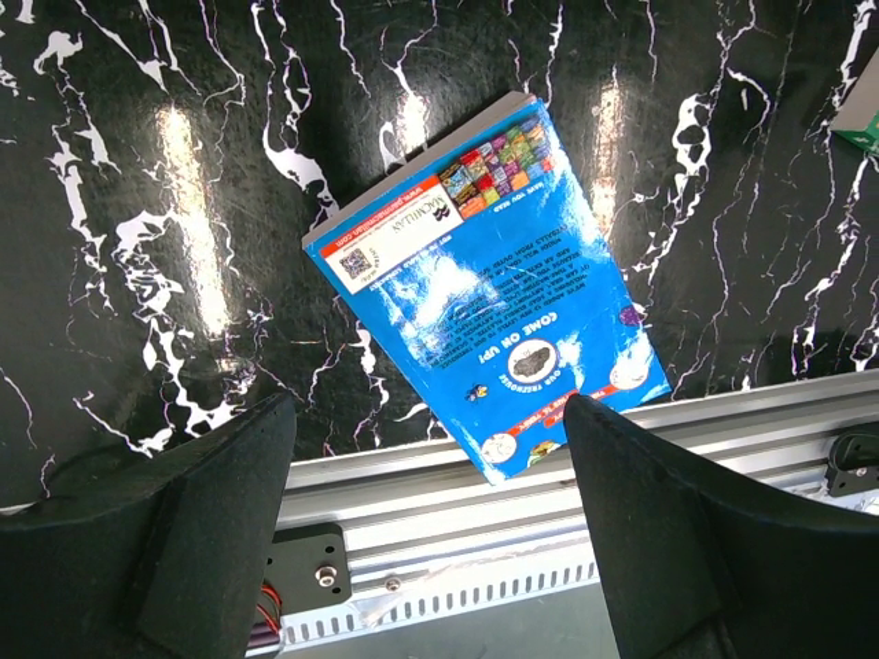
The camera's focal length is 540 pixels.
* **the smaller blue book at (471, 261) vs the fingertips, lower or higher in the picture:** higher
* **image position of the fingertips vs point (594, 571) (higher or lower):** higher
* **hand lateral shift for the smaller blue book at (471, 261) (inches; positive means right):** 0.7
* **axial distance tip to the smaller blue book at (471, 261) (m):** 0.125
